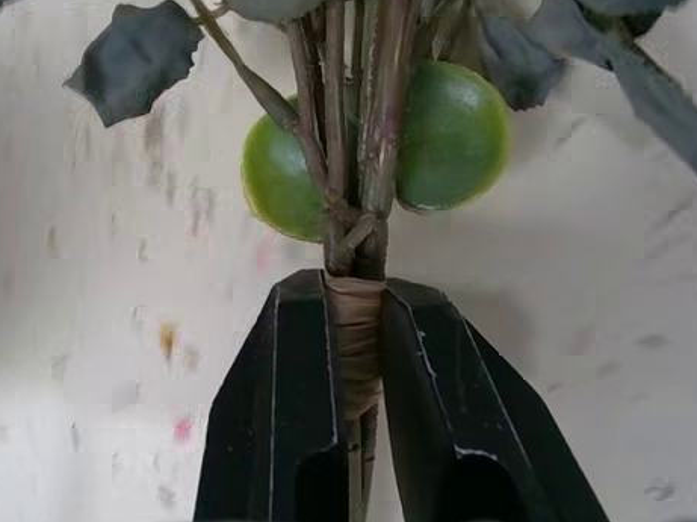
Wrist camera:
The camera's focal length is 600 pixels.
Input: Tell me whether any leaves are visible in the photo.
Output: Yes, there are leaves.
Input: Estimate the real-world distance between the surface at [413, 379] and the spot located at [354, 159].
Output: Roughly 0.04 m.
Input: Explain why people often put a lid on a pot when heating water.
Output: A lid traps heat and steam, so the water boils faster.
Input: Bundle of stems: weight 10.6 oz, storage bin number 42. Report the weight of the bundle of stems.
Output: 10.6 oz
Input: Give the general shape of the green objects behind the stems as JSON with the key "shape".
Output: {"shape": "round"}
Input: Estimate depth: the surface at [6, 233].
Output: That's 0.14 m.
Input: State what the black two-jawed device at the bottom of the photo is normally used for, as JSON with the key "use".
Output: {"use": "gripping and holding objects"}
